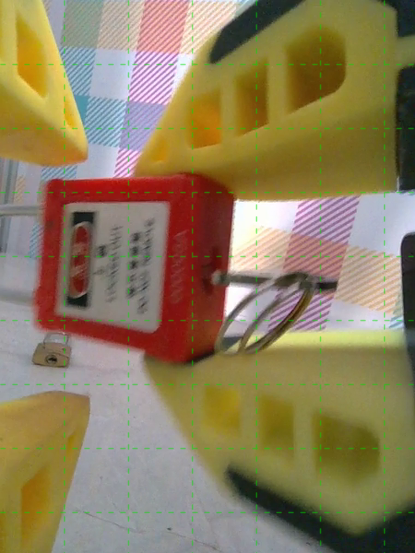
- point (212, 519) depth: 191 mm
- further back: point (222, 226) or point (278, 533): Point (278, 533)
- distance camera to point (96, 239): 82 mm
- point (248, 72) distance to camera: 60 mm
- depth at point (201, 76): 67 mm
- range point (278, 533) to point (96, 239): 192 mm
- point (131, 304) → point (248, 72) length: 49 mm
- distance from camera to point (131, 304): 77 mm
